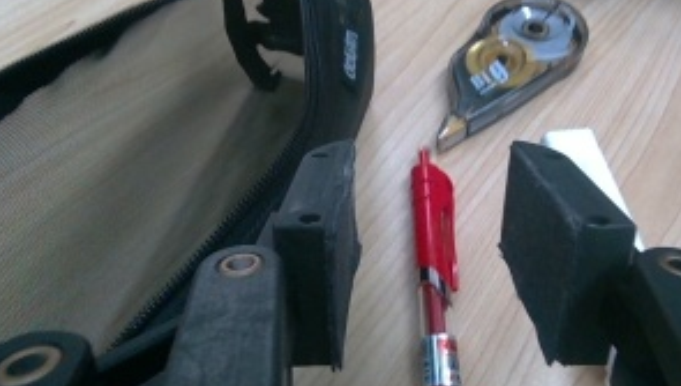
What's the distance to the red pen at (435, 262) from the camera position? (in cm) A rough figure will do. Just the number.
17
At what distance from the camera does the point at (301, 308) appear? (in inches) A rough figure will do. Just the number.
3
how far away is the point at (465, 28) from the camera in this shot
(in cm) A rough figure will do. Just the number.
25
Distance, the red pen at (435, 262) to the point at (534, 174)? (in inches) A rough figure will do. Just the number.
3
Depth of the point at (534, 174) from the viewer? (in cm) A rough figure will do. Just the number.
9
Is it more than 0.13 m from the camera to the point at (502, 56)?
yes
